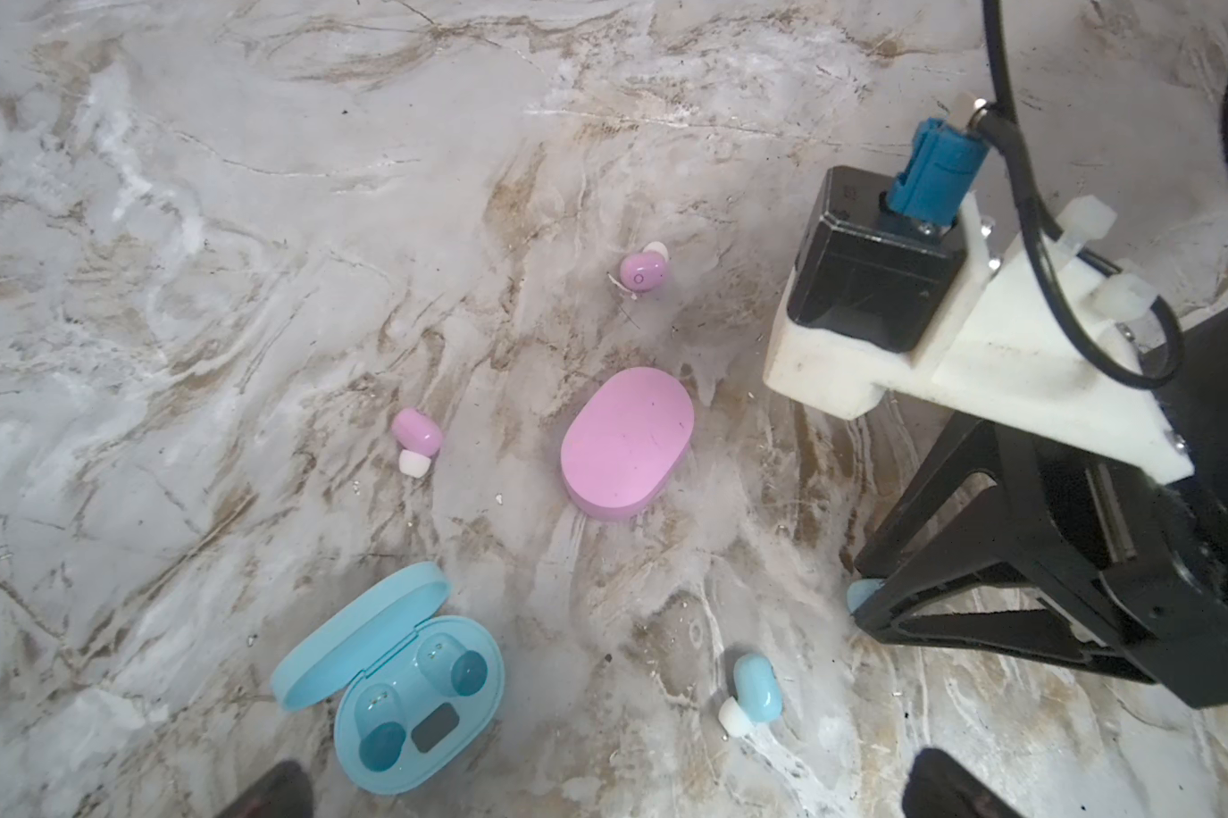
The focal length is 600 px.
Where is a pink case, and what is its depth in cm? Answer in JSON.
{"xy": [626, 441], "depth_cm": 22.5}
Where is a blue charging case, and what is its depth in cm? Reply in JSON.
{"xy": [417, 668], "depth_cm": 20.5}
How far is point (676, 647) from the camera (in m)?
0.224
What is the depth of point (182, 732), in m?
0.214
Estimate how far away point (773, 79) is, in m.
0.332
